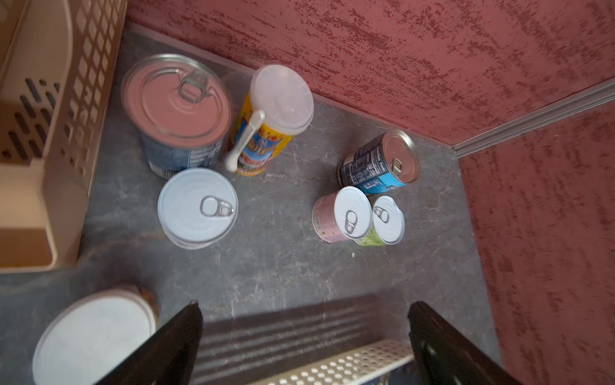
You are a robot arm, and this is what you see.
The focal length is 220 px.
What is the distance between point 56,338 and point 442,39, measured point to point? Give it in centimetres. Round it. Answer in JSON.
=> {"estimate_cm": 56}
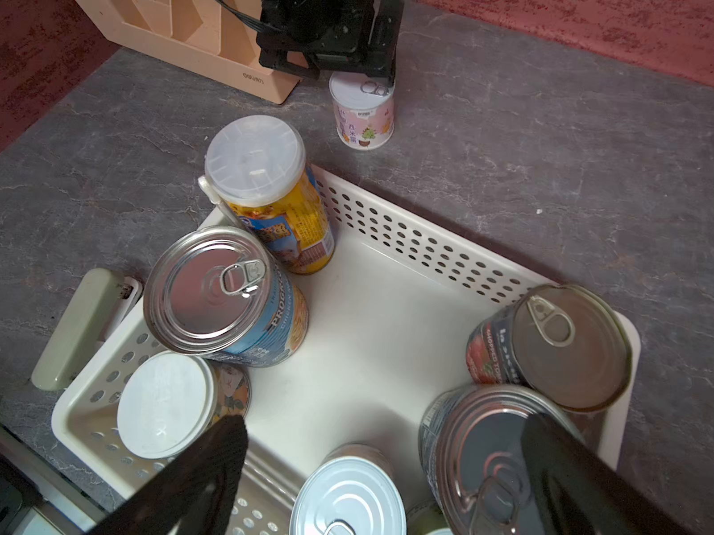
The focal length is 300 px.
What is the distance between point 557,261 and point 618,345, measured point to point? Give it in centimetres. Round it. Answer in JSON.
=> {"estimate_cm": 15}
